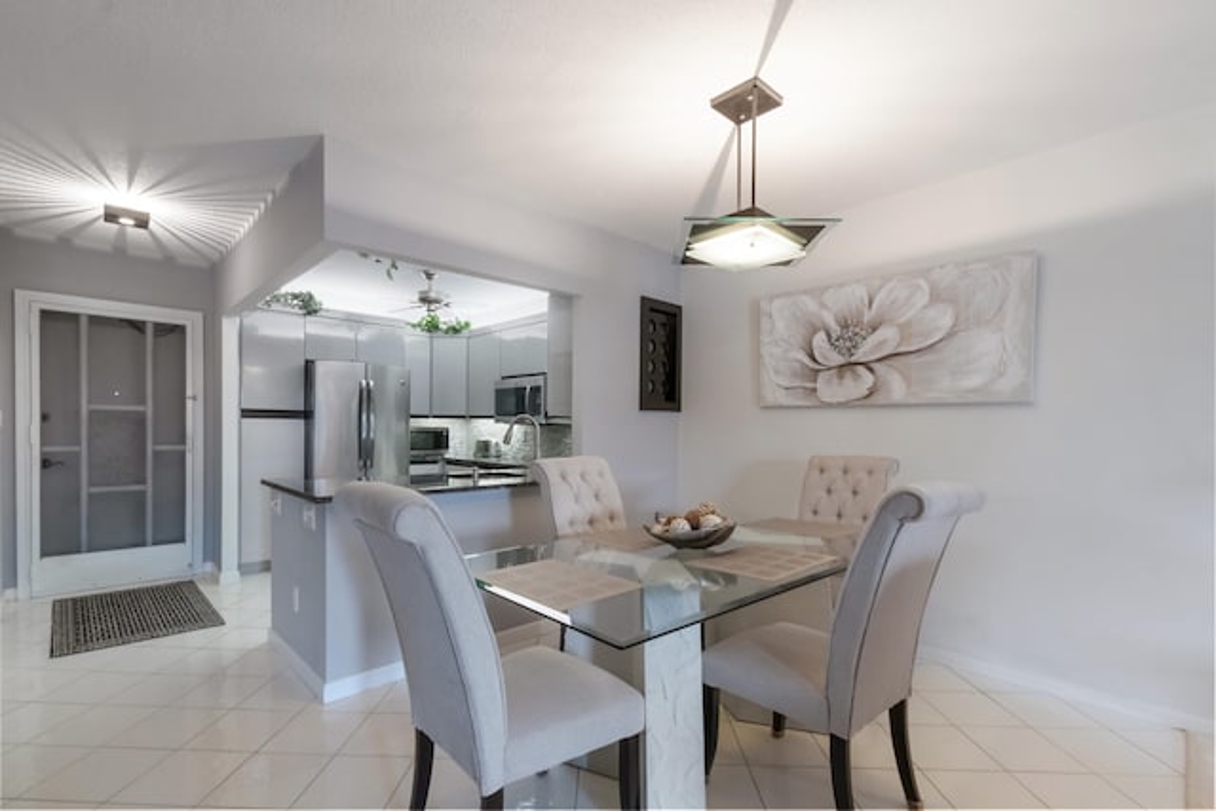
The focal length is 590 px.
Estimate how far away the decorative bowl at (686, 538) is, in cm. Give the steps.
Edge pixels: (648, 534), (735, 528)
Physical span ~ 31.4 cm
Span in the image = sqrt((735 - 648)**2 + (534 - 528)**2) = 87 px
Distance = focal length * physical span / span in the image = 590 * 31.4 / 87 = 212.9 cm
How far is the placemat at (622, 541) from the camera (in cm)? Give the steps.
Edge pixels: (579, 540), (656, 540)
Physical span ~ 30.6 cm
Span in the image = 656 - 579 = 77 px
Distance = focal length * physical span / span in the image = 590 * 30.6 / 77 = 234.5 cm
